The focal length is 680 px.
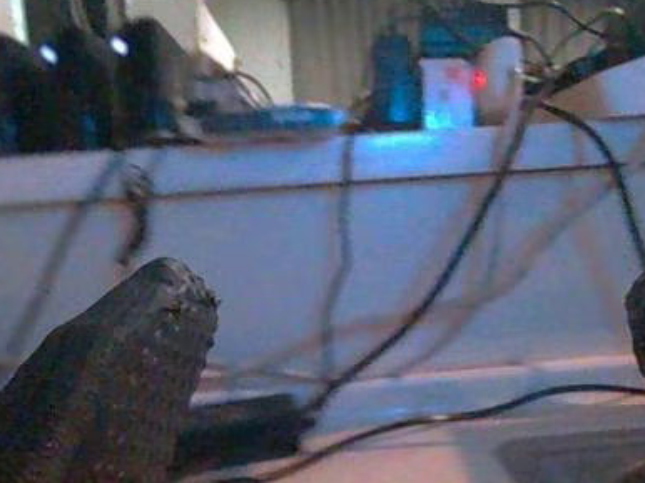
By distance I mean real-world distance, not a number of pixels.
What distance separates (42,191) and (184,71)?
7.47 inches

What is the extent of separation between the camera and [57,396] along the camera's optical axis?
0.068 m

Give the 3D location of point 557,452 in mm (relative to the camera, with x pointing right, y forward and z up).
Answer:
(168, 469, -151)

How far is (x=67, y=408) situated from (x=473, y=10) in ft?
1.846

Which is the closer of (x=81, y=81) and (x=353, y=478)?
(x=353, y=478)

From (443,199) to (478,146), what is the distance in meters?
0.049

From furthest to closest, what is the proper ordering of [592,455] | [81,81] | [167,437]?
[81,81] → [592,455] → [167,437]

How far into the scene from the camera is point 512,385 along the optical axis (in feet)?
1.774

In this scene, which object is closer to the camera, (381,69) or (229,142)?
(229,142)

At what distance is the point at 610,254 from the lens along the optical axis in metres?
0.531

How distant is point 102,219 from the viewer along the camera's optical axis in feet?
1.723

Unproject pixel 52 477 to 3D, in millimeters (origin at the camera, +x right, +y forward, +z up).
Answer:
(-24, 62, -21)

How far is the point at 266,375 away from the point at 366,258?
12.2 cm

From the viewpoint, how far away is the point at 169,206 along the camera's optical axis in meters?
0.524

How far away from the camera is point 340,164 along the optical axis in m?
0.511

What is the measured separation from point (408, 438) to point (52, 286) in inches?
11.77

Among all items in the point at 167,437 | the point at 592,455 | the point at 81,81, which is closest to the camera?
the point at 167,437

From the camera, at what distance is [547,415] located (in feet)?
1.726

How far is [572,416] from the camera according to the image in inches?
20.43

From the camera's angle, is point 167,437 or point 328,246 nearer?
point 167,437

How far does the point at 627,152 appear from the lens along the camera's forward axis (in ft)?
1.678

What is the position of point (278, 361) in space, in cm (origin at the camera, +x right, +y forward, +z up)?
(-3.4, 53.5, -9.6)

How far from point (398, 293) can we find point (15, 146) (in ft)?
1.136
